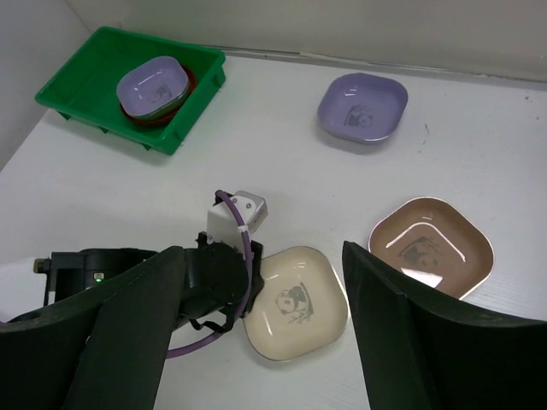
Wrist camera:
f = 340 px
Nearer to camera: the point at column 58, row 270, or the point at column 285, row 275? Answer: point at column 58, row 270
quick check: the point at column 218, row 19 or the point at column 27, row 252 closer to cam? Answer: point at column 27, row 252
If I'm looking through this camera, how far away is the point at column 34, row 315, in cm? Leave out the unit. Answer: 8.0
How far away does the point at column 355, row 319 sit from the point where this was shot, in cm? Leave out the unit. Answer: 12.7
What distance is there between the point at column 34, row 315 and the point at column 58, row 270, in cm? Leave out the unit. Answer: 22.6
Work out how far the point at column 158, row 381 is from the camera's viewpoint. (in cm) Leave out the unit. Answer: 11.5
